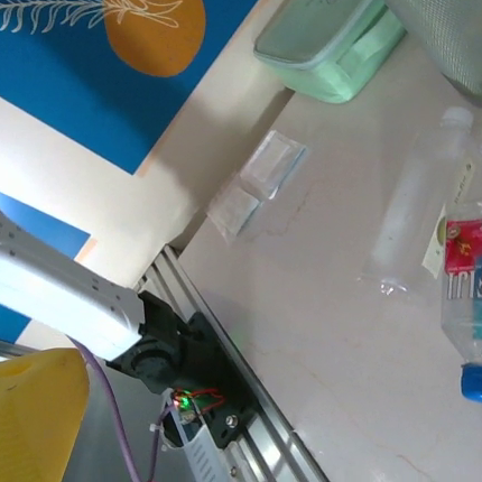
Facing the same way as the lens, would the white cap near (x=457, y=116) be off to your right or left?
right
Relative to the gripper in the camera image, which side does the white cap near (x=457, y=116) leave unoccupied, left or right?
left
